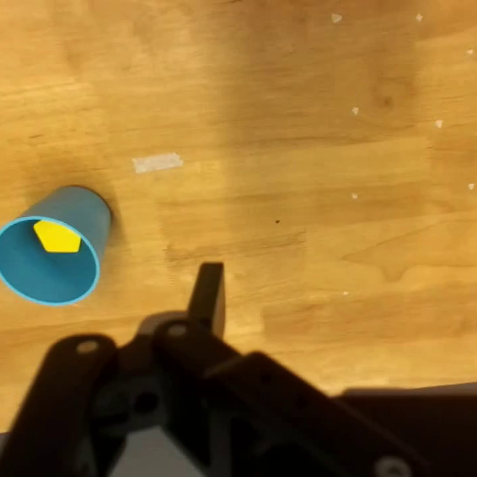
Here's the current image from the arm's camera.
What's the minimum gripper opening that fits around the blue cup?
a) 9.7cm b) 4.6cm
a)
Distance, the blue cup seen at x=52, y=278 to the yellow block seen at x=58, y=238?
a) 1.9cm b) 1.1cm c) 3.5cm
c)
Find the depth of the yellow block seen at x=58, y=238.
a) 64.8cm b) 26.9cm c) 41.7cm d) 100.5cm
c)
